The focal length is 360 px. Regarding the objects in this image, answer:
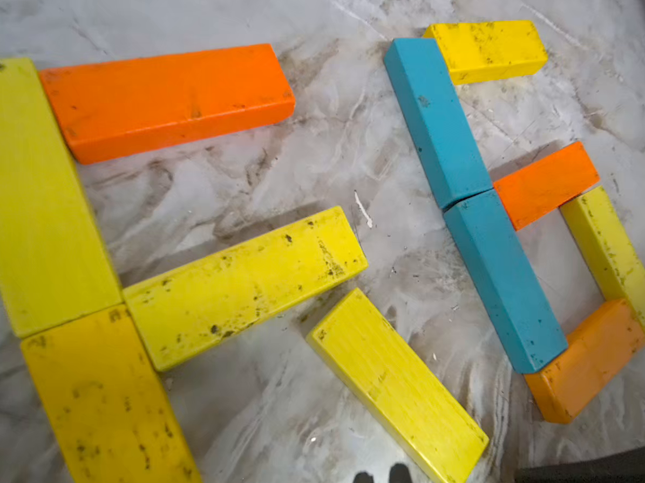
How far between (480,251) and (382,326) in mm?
66

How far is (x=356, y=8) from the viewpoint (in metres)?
0.223

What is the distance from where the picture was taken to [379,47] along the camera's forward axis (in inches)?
8.63

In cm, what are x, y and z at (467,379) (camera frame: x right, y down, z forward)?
(7.2, 6.5, 16.8)

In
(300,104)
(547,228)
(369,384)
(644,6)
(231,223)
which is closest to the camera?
(369,384)

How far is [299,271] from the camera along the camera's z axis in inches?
5.87

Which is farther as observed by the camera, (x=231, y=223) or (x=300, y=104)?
(x=300, y=104)

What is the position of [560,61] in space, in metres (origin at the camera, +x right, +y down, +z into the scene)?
(0.181, -0.127, 0.270)

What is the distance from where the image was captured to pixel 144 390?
122 mm

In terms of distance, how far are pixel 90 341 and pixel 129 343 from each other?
0.035ft

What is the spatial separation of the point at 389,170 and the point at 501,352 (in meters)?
0.108

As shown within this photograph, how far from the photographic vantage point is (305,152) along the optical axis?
184 mm

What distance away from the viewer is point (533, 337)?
16.8 cm

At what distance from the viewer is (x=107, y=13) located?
179mm

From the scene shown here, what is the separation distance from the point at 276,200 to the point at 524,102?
188 millimetres

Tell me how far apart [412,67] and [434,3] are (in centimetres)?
7.7

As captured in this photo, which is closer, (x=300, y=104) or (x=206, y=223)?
(x=206, y=223)

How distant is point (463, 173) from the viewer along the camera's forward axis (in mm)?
188

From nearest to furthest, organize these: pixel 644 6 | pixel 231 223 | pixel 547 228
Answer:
1. pixel 231 223
2. pixel 547 228
3. pixel 644 6

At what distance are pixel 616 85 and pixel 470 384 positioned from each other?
0.906ft

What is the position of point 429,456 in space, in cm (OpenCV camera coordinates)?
(4.5, 8.4, 13.8)

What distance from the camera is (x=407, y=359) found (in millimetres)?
149

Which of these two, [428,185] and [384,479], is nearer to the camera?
[384,479]
